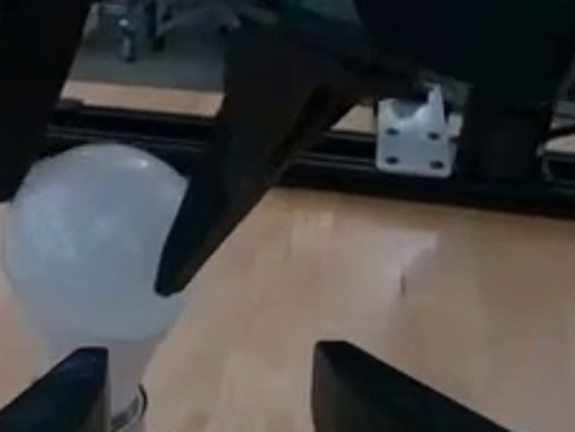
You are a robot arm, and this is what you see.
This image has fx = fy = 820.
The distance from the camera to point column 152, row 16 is 3469 mm.
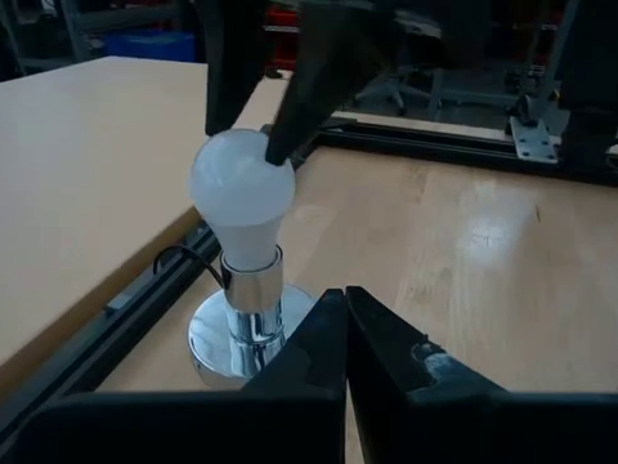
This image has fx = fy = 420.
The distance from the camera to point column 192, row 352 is 295 mm.
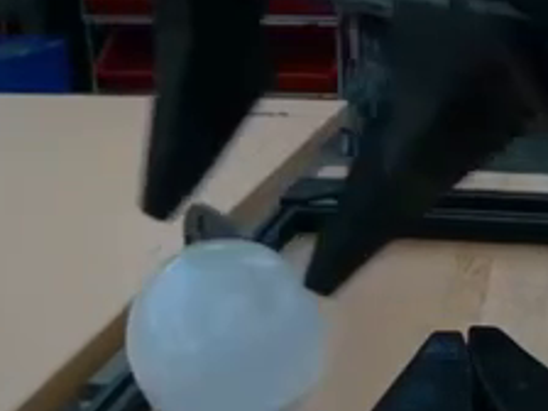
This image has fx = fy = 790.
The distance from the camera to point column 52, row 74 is 3335 mm.
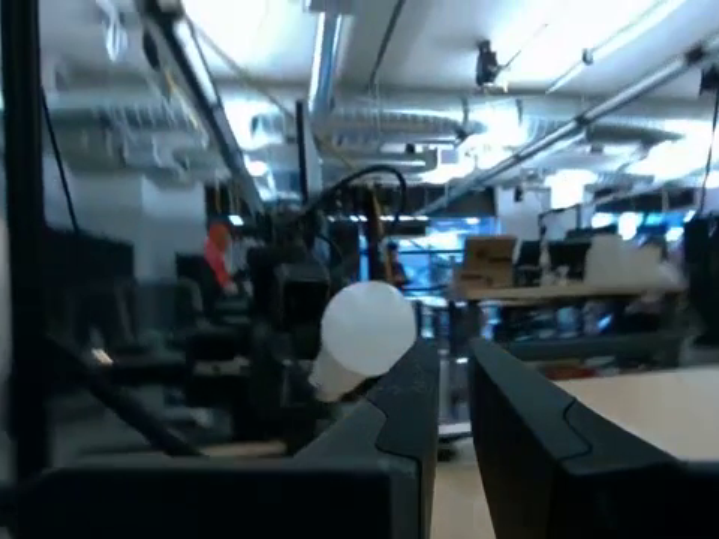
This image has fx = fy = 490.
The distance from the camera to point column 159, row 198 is 4969 mm.
